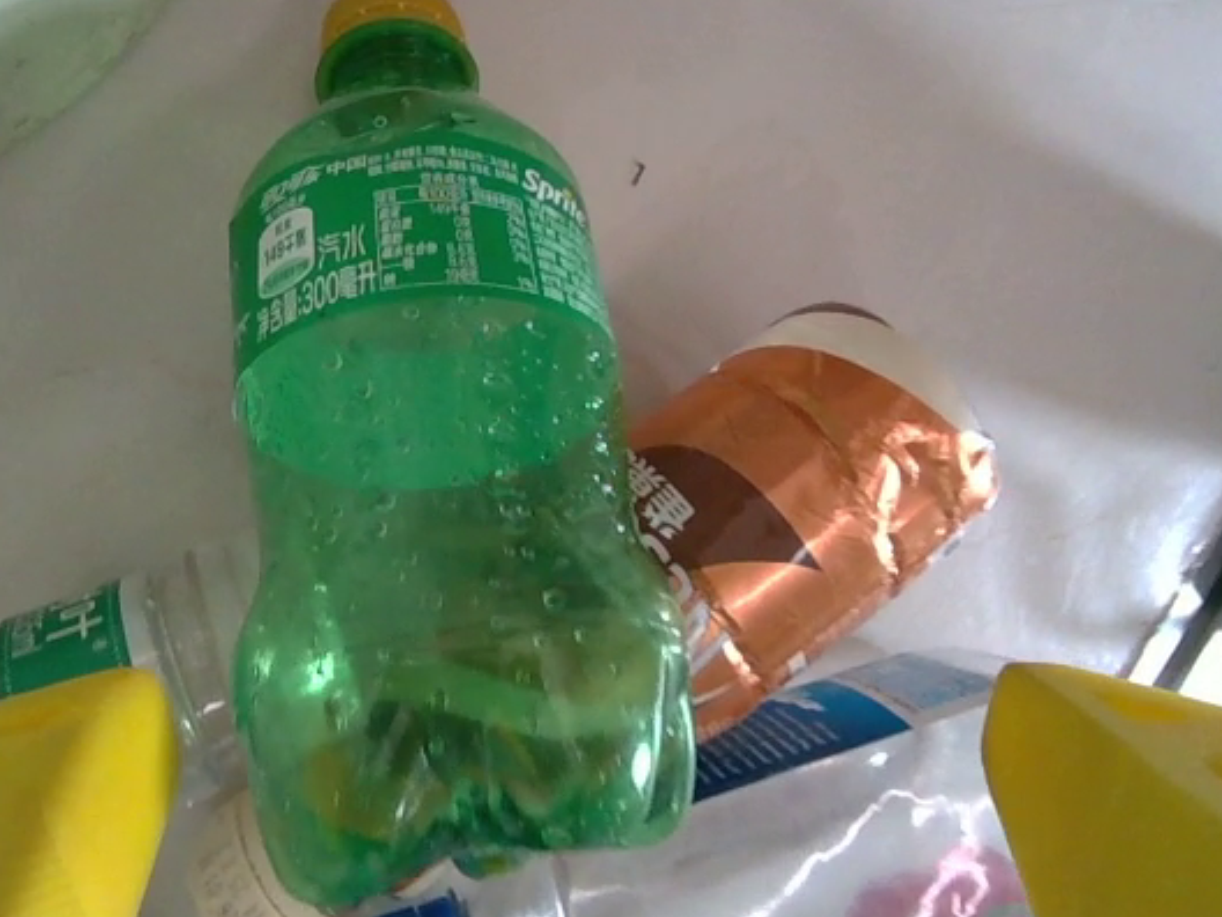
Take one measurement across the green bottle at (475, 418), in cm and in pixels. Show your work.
Physical size ≈ 5.5 cm
Opposite edges: (250, 470), (618, 386)
Apparent size = √((618 − 250)² + (470 − 386)²) = 377 px
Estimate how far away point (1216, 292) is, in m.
0.281
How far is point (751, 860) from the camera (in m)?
0.191
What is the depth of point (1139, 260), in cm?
27.2
